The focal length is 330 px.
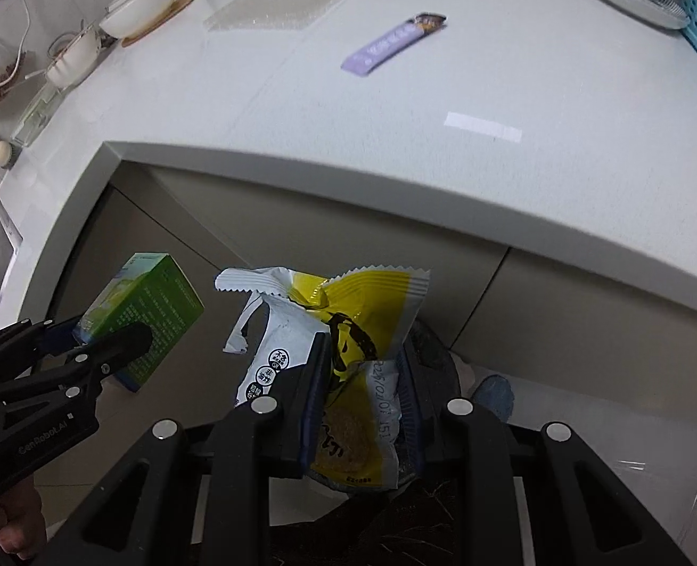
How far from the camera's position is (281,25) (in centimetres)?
25.6

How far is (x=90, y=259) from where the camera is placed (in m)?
0.314

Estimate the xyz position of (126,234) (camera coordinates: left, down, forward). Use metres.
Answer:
(0.296, -0.059, 0.361)

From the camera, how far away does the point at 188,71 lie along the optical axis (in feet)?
0.864

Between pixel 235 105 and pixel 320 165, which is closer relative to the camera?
pixel 320 165

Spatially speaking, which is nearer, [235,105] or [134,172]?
[235,105]

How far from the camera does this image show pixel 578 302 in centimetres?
23.6

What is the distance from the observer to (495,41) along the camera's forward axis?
7.42 inches

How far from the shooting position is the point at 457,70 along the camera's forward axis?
0.597 feet

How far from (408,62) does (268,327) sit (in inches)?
7.81

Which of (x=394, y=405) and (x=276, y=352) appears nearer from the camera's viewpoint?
(x=394, y=405)

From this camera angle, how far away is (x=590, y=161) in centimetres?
14.0

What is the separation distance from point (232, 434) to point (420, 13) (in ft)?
1.089

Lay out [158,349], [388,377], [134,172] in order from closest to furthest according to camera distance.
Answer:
[388,377] < [158,349] < [134,172]

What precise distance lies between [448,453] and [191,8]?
0.701 m

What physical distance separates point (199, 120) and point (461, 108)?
19.7 centimetres

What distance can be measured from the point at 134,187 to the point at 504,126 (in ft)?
1.371

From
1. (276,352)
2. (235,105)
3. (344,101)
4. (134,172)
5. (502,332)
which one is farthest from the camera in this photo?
(502,332)

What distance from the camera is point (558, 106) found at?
15.6 centimetres

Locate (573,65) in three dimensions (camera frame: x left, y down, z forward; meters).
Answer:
(-0.173, -0.166, 0.167)

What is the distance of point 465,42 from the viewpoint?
19.2cm

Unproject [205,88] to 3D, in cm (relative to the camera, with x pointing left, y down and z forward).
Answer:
(13.1, -17.2, 23.8)

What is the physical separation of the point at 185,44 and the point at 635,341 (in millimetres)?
647
